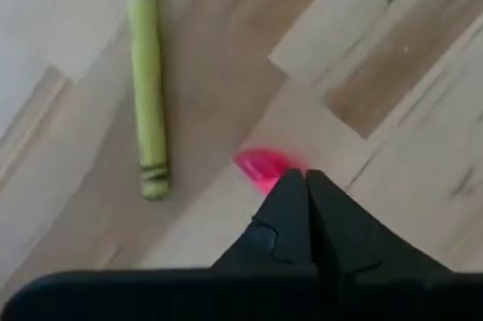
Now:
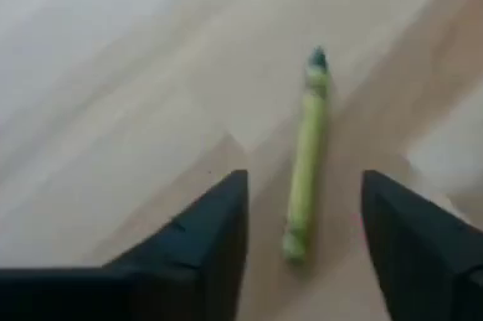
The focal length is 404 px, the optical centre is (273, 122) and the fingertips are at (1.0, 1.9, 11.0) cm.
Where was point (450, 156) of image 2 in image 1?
[322, 47]
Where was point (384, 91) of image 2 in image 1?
out of view
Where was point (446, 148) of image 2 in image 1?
[318, 36]
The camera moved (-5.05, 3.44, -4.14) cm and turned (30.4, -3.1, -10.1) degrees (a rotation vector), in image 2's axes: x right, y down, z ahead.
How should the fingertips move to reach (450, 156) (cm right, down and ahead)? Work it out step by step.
Same point in image 1: (322, 47)
Lens distortion: small
Without the rotation = (322, 47) rotated by (-30.4, 3.1, 10.1) degrees = (341, 280)
Shift in y = 280 - 156 = 124 px
Pixels from centre = 280 - 122 = 158 px
Depth = (focal length * move down - pixels from centre * move ahead) / shift = (404 * 3.44 - 158 * (-4.14)) / 124 = (1389.76 - (-654.12)) / 124 = 2043.88 / 124 = 16.5 cm
Right of the camera = (x - centre x) * depth / focal length = (450 - 273) * 16.5 / 404 = 7.2 cm
Down from the camera = (y - centre y) * depth / focal length = (156 - 122) * 16.5 / 404 = 1.4 cm
From the fingertips = (right, down, depth) - fingertips = (7.2, 1.4, 16.5) - (1.0, 1.9, 11.0) = (6.2, -0.5, 5.5) cm
Between the fingers? no
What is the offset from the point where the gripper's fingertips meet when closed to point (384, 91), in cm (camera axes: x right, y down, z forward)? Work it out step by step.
Same point in image 1: out of view, so can't triangulate
Depth by eye ≈ 17.4 cm
Right of the camera = (x - centre x) * depth / focal length = (384 - 273) * 17.4 / 404 = 4.8 cm
Down from the camera = (y - centre y) * depth / focal length = (91 - 122) * 17.4 / 404 = -1.3 cm
From the fingertips = (right, down, depth) - fingertips = (4.8, -1.3, 17.4) - (1.0, 1.9, 11.0) = (3.8, -3.2, 6.4) cm
Between the fingers? no
